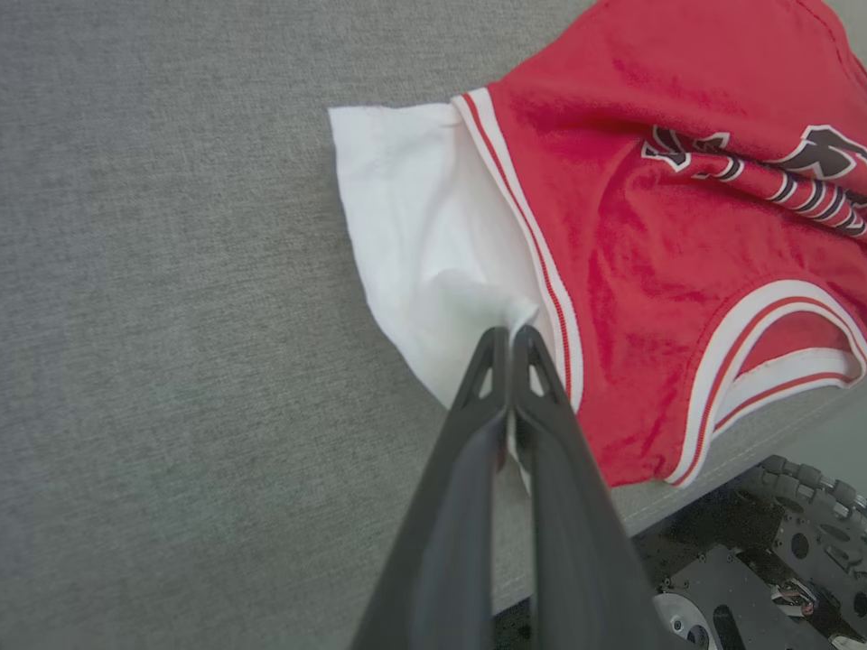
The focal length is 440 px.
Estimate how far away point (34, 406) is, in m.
0.121
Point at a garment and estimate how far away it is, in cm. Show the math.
Position in the image: (678, 199)
Endpoints: (564, 32), (770, 402)
Size in the image = sqrt((770 - 564)**2 + (402 - 32)**2) = 423 px
Actual size ~ 21.5 cm
Depth = focal length * actual size / size in the image = 440 * 21.5 / 423 = 22.4 cm
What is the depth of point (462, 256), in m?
0.164
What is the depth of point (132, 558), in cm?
12.5
